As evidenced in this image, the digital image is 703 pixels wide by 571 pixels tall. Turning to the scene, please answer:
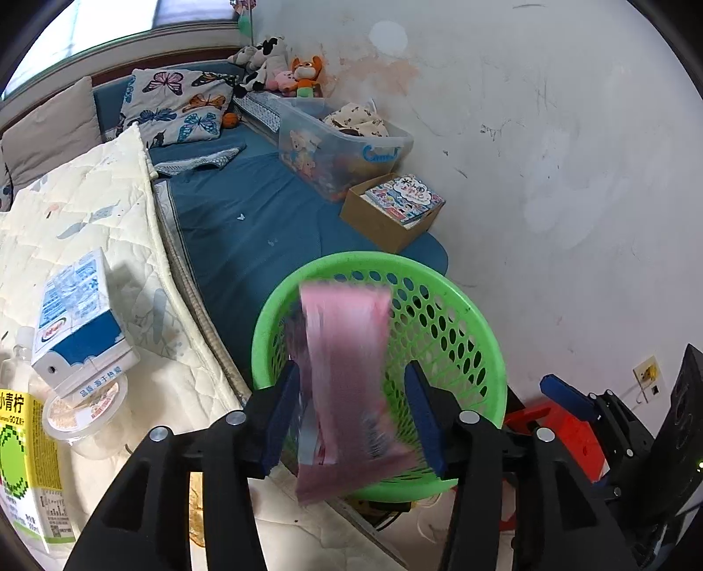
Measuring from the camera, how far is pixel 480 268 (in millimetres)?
805

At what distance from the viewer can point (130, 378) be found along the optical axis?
0.131 m

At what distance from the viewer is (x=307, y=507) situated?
12.5 centimetres

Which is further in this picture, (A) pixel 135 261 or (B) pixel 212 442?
(A) pixel 135 261

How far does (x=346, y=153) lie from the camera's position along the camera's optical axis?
2.275 feet

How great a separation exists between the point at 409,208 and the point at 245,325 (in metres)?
0.559

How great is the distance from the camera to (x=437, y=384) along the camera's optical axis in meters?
0.360

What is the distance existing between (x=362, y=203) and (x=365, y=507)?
27.05 inches

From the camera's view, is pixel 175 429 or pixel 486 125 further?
pixel 486 125

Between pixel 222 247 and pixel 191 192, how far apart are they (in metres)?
0.287

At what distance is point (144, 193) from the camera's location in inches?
9.16

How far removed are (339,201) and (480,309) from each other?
59.3 cm

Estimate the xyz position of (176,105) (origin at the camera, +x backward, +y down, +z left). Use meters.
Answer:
(-0.822, -0.905, 0.815)

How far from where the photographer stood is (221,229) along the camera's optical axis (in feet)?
2.095

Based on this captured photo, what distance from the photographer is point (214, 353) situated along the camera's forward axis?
173mm

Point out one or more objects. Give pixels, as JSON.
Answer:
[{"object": "quilt", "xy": [88, 246]}]

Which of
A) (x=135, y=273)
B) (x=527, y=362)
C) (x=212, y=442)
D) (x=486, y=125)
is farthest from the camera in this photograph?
(x=527, y=362)

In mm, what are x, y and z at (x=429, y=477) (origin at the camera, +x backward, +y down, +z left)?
(-191, 155, -68)
